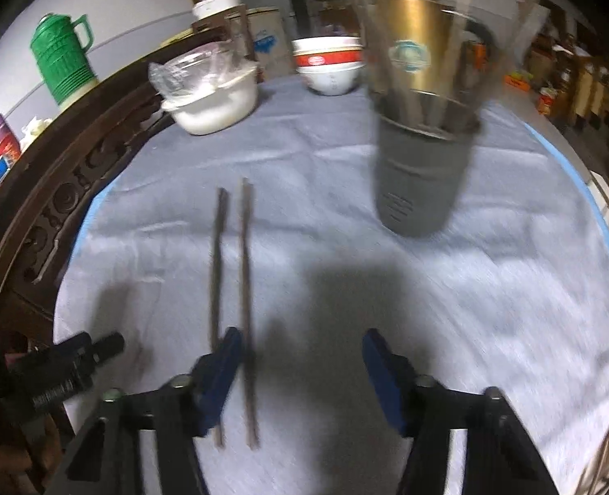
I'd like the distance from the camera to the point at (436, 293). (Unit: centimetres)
16.5

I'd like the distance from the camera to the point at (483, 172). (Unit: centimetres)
23.0

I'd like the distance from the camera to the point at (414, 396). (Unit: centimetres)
6.6

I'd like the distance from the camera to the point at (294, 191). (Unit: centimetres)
25.1

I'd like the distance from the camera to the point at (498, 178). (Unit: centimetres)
22.2

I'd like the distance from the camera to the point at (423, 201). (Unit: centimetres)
16.0

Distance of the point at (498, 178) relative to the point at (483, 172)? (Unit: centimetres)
2.0

